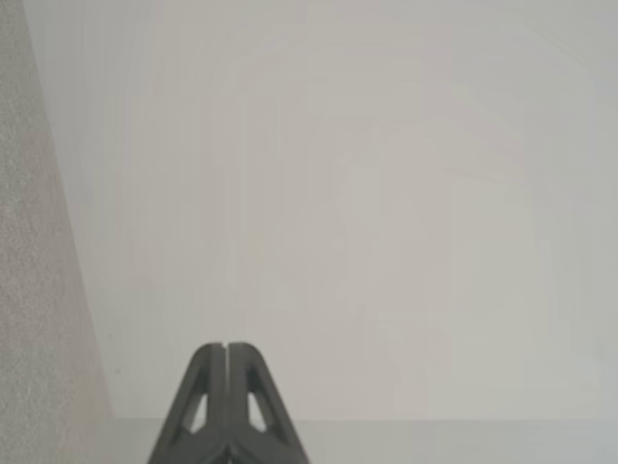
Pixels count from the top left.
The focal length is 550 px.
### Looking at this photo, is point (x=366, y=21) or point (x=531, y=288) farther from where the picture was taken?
point (x=531, y=288)

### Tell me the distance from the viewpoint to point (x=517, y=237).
52.1 cm

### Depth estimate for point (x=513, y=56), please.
45.4 cm

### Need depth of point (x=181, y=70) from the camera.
45.1 cm

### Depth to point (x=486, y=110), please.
47.0 cm

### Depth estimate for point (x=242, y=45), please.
44.4 cm

